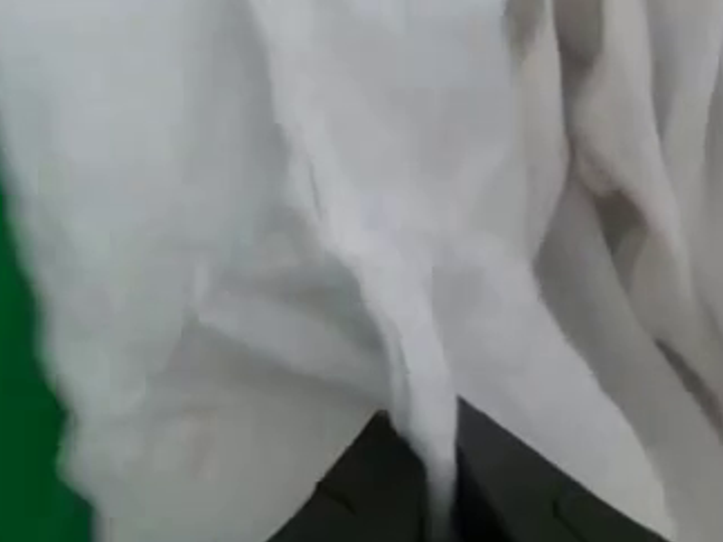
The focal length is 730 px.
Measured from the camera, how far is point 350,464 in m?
0.078

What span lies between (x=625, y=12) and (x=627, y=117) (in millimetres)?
21

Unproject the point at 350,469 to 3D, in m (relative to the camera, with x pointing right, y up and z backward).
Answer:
(-0.001, -0.021, -0.077)

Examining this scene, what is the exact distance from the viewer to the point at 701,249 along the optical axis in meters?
0.161

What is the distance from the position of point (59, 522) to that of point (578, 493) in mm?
123

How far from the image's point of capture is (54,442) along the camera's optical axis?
15.3cm

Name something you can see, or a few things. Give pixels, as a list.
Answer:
- white garment (424, 366)

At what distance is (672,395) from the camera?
166 millimetres

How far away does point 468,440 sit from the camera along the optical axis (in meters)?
0.086

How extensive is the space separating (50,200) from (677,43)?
13.6cm

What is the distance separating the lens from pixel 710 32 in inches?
6.12

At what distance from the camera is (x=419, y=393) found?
95 mm

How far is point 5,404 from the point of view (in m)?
0.151

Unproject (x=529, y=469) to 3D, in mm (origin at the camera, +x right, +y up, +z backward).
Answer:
(18, -21, -77)
